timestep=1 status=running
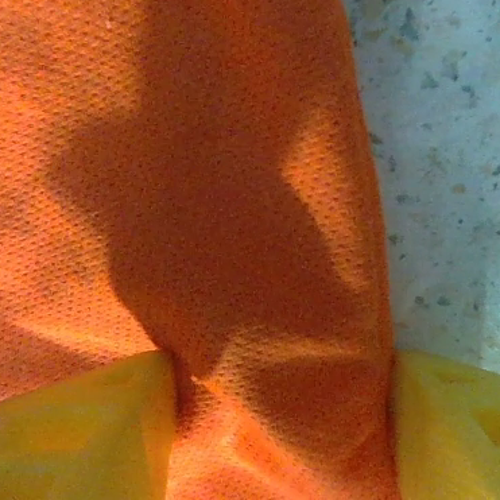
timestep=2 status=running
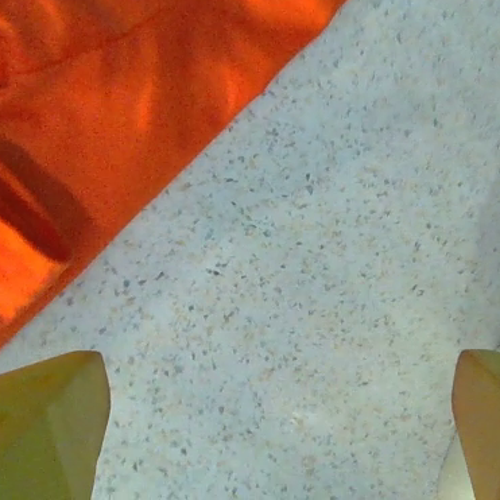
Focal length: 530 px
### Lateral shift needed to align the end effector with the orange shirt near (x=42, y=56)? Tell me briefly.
For the orange shirt near (x=42, y=56): 9.6 cm left.

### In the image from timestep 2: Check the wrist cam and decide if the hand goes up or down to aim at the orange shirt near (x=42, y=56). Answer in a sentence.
Shift up.

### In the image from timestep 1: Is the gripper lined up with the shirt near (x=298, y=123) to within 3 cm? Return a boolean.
False

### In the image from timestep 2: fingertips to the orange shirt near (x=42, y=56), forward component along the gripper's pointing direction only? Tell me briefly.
Approximately 14.6 cm.

